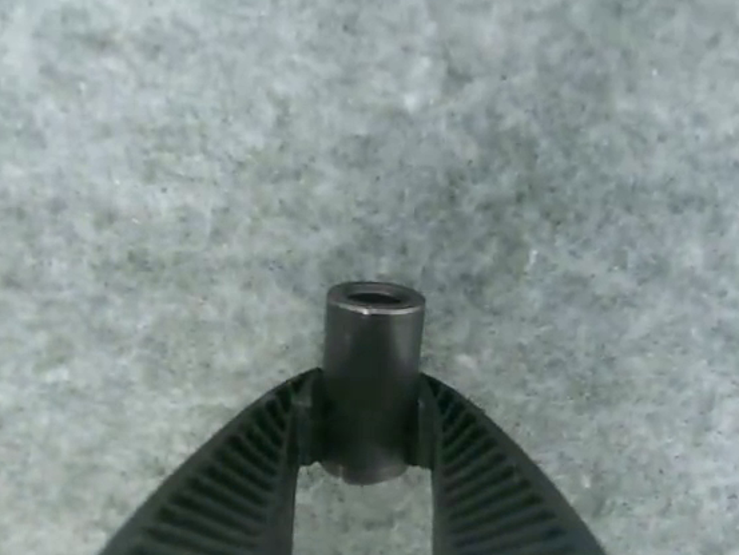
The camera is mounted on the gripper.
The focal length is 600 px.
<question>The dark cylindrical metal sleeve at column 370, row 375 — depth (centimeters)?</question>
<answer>11.1 cm.</answer>
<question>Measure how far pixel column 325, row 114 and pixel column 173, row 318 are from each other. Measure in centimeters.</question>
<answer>5.4 cm.</answer>
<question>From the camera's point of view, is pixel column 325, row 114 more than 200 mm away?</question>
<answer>No.</answer>
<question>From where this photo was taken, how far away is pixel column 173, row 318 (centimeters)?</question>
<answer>13.2 cm.</answer>
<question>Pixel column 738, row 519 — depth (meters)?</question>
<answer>0.137 m.</answer>
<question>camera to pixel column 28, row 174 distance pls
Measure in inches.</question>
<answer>5.1 in.</answer>
